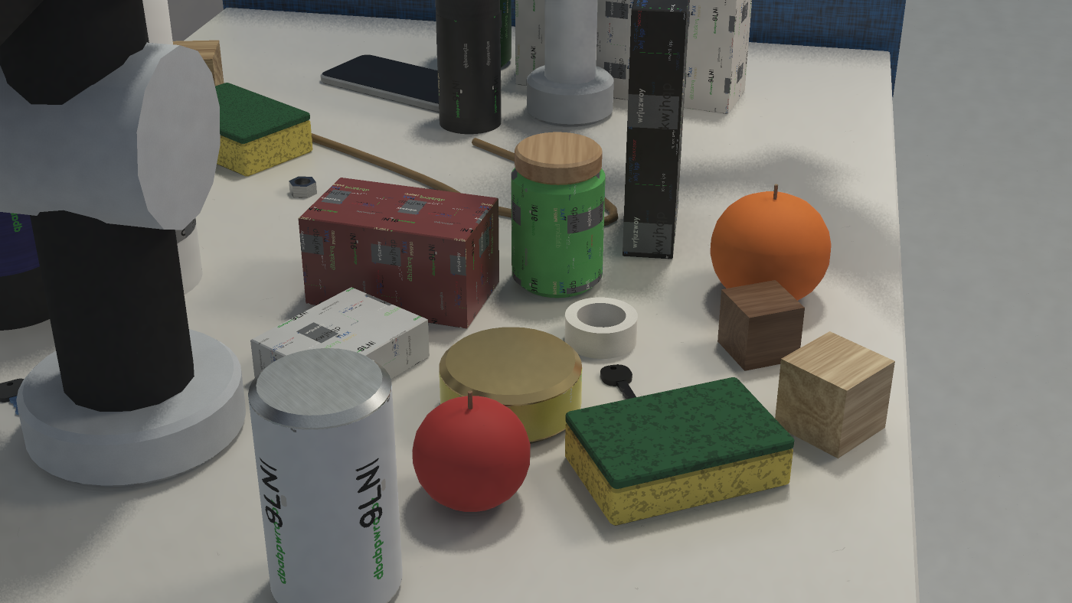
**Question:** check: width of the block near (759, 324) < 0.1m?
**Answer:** yes

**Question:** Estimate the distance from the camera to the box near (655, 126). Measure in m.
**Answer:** 0.972m

